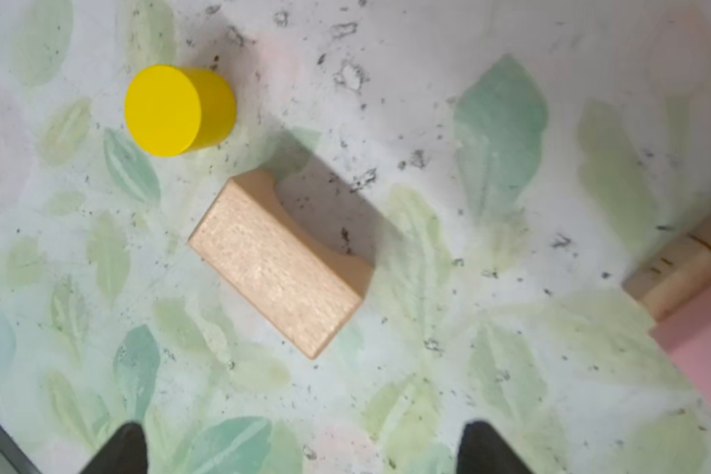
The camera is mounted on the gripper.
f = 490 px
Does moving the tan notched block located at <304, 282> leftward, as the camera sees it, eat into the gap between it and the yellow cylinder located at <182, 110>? Yes
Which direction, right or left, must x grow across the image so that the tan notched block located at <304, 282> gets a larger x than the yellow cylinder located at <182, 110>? Right
